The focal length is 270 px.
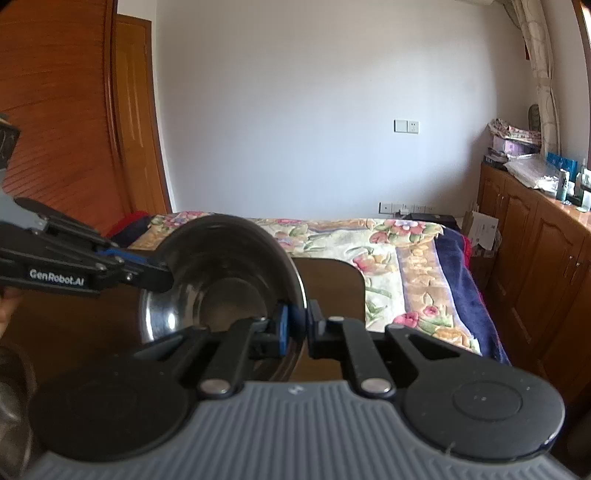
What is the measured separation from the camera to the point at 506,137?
45.37 inches

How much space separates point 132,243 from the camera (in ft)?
3.416

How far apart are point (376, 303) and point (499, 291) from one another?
3.360 ft

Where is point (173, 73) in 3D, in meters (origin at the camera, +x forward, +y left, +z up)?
(1.661, 0.996, 1.327)

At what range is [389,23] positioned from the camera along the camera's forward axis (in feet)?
4.044

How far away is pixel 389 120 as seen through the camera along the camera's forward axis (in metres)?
1.549

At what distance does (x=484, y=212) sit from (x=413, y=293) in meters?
1.164

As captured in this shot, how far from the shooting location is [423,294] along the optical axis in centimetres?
75.6

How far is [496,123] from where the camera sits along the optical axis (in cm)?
127.5

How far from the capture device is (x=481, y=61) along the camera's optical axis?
117.2 cm

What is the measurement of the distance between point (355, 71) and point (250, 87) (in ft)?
2.332

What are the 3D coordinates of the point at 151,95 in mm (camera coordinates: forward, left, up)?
(1692, 1173, 1171)

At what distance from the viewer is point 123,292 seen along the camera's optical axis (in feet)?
0.876

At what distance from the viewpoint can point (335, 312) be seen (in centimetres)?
22.9

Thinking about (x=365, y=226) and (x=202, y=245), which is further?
(x=365, y=226)

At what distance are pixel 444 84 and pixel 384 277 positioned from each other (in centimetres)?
137.0

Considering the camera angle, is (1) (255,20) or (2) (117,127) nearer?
(2) (117,127)

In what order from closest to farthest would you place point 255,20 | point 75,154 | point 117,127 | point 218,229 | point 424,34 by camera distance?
point 218,229, point 75,154, point 117,127, point 424,34, point 255,20

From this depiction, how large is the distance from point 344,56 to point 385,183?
892 millimetres

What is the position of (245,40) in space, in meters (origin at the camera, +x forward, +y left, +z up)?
(1.472, 0.382, 1.395)

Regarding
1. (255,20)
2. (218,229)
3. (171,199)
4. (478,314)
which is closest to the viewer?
(218,229)

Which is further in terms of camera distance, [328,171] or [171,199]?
[171,199]

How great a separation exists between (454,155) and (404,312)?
4.389 ft
